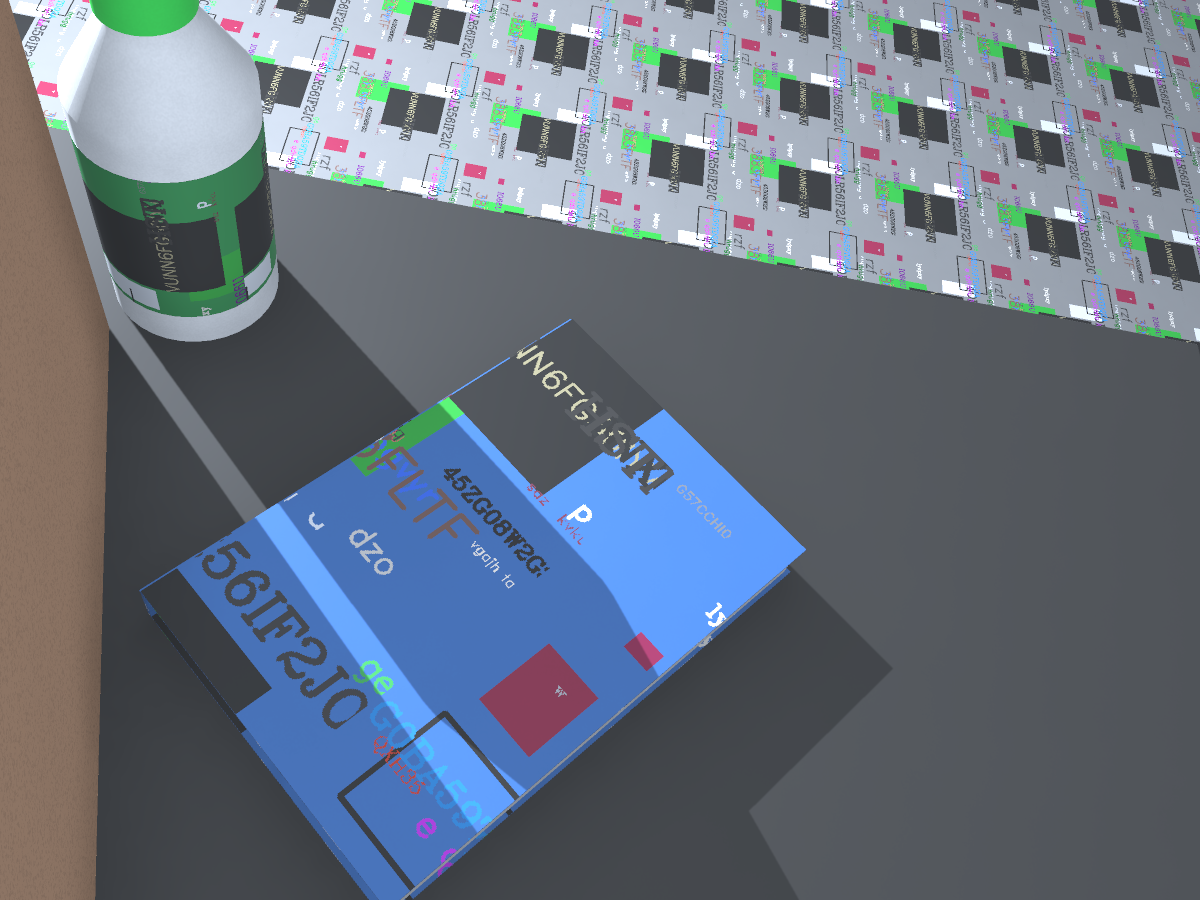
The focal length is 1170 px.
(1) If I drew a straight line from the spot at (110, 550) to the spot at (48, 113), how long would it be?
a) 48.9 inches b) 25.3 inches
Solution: a
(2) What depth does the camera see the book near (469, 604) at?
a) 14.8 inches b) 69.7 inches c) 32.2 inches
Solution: a
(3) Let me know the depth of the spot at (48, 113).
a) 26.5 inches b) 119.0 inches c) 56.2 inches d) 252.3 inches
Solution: c
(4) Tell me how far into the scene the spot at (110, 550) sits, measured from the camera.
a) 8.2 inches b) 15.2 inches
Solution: b
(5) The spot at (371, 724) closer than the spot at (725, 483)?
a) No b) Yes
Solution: b
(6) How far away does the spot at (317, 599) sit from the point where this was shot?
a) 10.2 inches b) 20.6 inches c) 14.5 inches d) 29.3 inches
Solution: c
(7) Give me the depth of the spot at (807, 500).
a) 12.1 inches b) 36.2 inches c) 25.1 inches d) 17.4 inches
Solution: d
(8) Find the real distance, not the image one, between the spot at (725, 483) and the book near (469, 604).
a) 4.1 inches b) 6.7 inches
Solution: a
